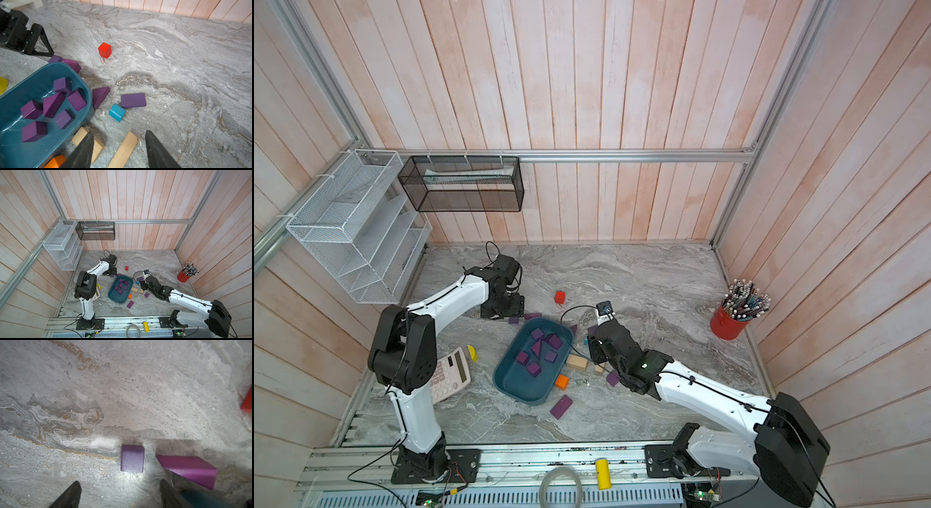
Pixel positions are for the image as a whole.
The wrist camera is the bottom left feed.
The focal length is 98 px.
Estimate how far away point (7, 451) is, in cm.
14.9
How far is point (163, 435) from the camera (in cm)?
13.0
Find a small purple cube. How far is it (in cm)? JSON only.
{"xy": [132, 458], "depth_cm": 12.2}
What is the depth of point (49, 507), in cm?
6.4
